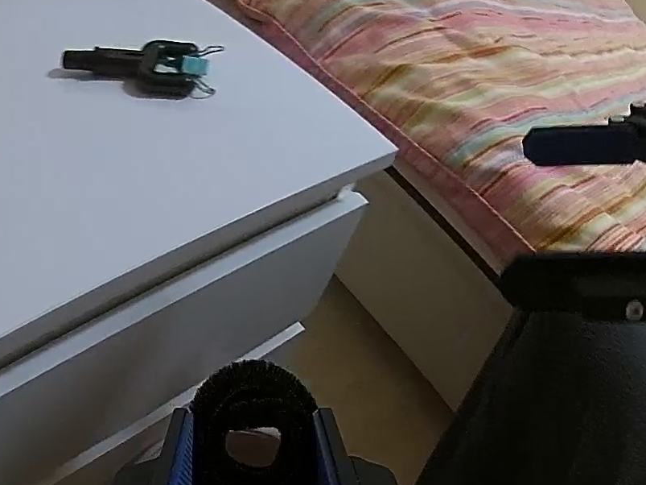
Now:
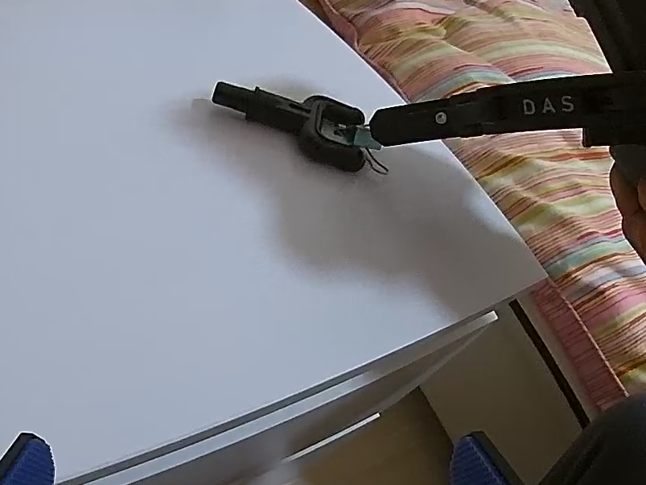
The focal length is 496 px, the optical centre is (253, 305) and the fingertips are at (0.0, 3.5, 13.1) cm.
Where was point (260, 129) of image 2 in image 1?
[106, 80]
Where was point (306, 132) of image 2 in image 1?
[141, 72]
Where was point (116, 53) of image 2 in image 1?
out of view
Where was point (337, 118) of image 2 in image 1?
[170, 54]
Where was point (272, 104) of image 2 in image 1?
[108, 56]
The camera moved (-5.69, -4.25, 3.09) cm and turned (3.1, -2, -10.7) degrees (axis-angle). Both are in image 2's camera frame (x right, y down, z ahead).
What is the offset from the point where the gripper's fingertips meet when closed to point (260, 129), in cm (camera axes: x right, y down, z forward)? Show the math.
Match in image 1: (106, 80)
Lens distortion: too large to triangulate
Depth ≈ 24.7 cm
Right of the camera ≈ 0.4 cm
Down from the camera ≈ -9.2 cm
Offset = (right, down, depth) - fingertips = (0.4, -9.2, 24.7) - (0.0, 3.5, 13.1) = (0.4, -12.7, 11.6) cm
Between the fingers? no
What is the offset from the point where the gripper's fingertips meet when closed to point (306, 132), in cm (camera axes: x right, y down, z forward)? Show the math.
Match in image 1: (141, 72)
Lens distortion: too large to triangulate
Depth ≈ 23.7 cm
Right of the camera ≈ 2.7 cm
Down from the camera ≈ -8.6 cm
Offset = (right, down, depth) - fingertips = (2.7, -8.6, 23.7) - (0.0, 3.5, 13.1) = (2.7, -12.1, 10.6) cm
Between the fingers? no
